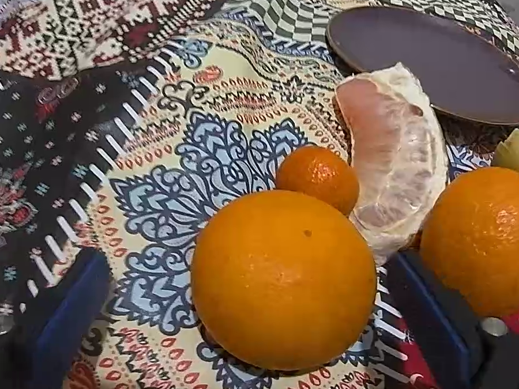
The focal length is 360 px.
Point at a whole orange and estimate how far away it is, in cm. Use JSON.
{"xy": [312, 169], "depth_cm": 14.1}
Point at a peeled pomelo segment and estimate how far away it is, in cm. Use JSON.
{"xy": [396, 136], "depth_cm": 17.1}
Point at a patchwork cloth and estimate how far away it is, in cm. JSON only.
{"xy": [149, 94], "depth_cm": 17.9}
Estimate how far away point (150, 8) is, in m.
0.253
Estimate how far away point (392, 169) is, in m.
0.161
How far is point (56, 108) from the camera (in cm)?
19.5
